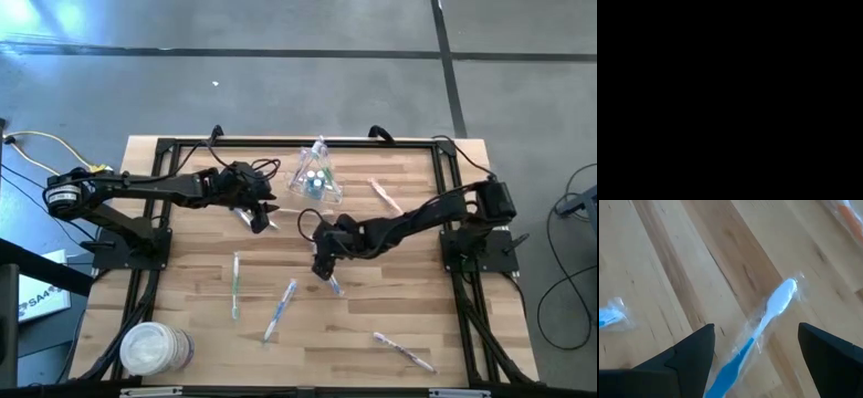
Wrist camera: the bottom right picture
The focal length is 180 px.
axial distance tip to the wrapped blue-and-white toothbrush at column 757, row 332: 1.2 cm.
